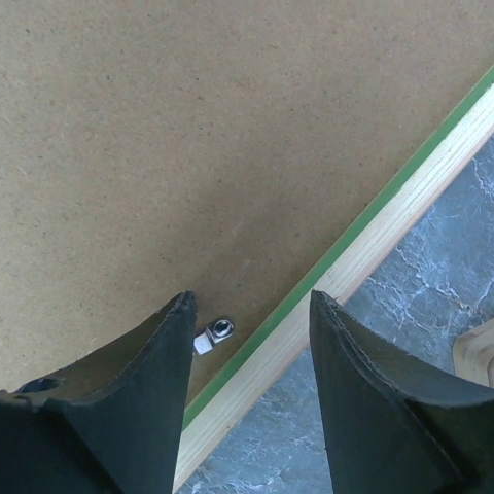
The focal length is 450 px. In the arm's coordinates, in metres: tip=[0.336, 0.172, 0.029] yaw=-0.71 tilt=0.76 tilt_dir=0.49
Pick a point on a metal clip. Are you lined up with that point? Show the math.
Metal clip: pixel (218, 331)
Where the gripper would land if it went straight down: (238, 288)
Gap right in the image ≈ -0.008 m
Gap up in the image ≈ -0.015 m
Image right, in the arm's axes = (cos(yaw), sin(yaw)) = (cos(-0.71), sin(-0.71)) = (0.758, -0.652)
Image up, in the arm's axes = (-sin(yaw), cos(yaw)) = (0.652, 0.758)
Move = gap right × image right + gap up × image up = -0.008 × (0.758, -0.652) + (-0.015) × (0.652, 0.758) = (-0.016, -0.006) m
Goal = tip + move = (0.336, 0.172) + (-0.016, -0.006) = (0.320, 0.166) m
Length of the move = √((-0.016)² + (-0.006)²) = 0.017 m
Lined up (within 0.02 m)? 0.017 < 0.02, so yes
